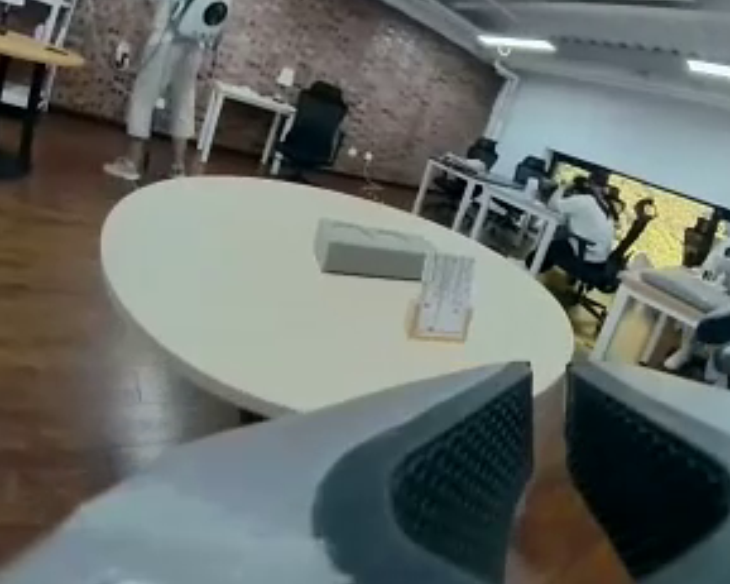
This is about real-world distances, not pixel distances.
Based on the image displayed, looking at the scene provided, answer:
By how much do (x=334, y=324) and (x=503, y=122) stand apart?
5086mm

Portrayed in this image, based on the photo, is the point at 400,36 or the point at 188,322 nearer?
the point at 188,322

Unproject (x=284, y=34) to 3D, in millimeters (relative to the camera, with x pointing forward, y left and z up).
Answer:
(3635, 1054, 2569)

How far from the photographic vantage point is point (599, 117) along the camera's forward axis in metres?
3.672

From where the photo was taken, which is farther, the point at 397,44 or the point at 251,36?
the point at 397,44

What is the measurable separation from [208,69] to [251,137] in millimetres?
848

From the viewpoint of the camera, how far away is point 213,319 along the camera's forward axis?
0.549 meters

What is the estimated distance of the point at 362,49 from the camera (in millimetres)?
3982

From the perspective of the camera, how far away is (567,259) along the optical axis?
2.792m

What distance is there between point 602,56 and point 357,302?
4603 mm

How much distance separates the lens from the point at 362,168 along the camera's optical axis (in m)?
4.800

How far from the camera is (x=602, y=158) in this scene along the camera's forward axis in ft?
12.361

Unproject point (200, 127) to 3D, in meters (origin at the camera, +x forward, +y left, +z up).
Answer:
(3.908, 1.788, 1.543)

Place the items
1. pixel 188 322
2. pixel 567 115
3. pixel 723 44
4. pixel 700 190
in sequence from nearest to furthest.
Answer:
1. pixel 188 322
2. pixel 723 44
3. pixel 700 190
4. pixel 567 115

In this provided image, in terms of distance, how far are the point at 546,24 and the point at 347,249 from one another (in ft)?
14.581

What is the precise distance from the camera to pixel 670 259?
11.049ft

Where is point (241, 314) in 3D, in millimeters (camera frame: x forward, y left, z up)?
(579, 170, -35)

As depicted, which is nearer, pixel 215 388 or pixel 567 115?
pixel 215 388

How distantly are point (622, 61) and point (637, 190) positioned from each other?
161.7 centimetres

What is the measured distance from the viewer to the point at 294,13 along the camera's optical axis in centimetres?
354.2

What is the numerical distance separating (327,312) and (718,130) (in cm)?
454.1

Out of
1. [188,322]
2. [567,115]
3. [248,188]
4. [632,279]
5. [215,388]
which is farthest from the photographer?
[567,115]

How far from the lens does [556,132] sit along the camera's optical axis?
4.157 meters
